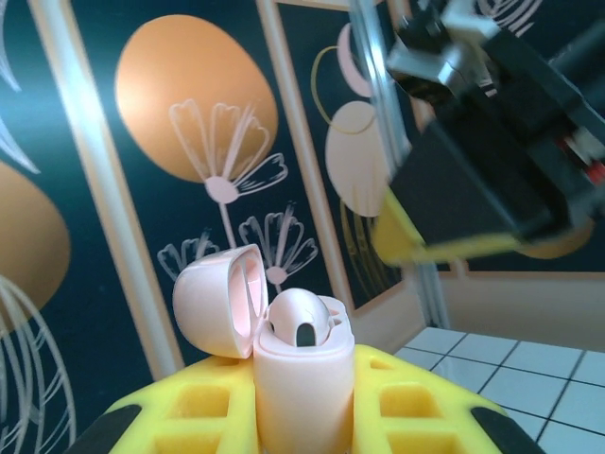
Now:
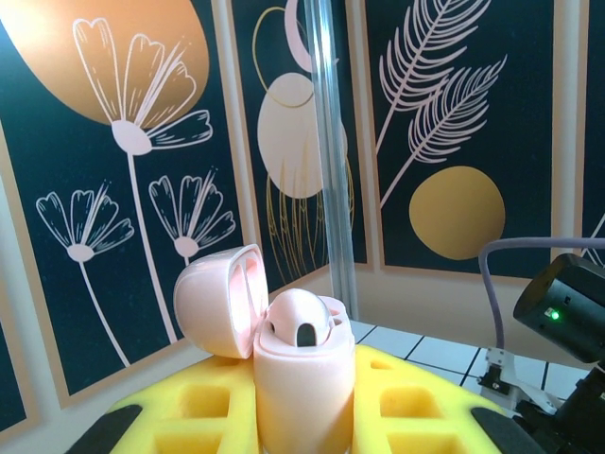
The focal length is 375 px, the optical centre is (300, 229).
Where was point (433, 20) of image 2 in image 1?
hidden
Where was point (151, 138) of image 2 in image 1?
[237, 187]
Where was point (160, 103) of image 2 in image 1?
[240, 156]
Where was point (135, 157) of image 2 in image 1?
[226, 205]
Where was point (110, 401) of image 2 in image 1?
hidden
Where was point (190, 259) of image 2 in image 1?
[281, 286]
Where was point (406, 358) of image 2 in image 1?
[500, 365]
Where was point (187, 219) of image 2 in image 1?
[274, 251]
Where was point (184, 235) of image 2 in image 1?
[273, 265]
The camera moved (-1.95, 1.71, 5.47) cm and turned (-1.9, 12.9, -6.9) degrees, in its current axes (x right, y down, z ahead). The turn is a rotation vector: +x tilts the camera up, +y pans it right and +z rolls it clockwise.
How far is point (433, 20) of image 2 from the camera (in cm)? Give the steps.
Same point in image 1: hidden, so can't triangulate
Depth ≈ 65.5 cm
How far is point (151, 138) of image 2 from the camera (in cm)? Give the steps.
Same point in image 1: (237, 187)
Lens distortion: small
Corrected for the turn = (237, 187) rotated by (1.9, -12.9, 6.9) degrees = (152, 158)
Parallax in y = 158 − 138 = 20 px
Pixels from centre = 158 − 229 = -71 px
Depth = (focal length × move down − pixels from centre × move ahead) / parallax = (375 × 1.71 − (-71) × 5.47) / 20 = (641.25 − (-388.37)) / 20 = 1029.62 / 20 = 51.5 cm
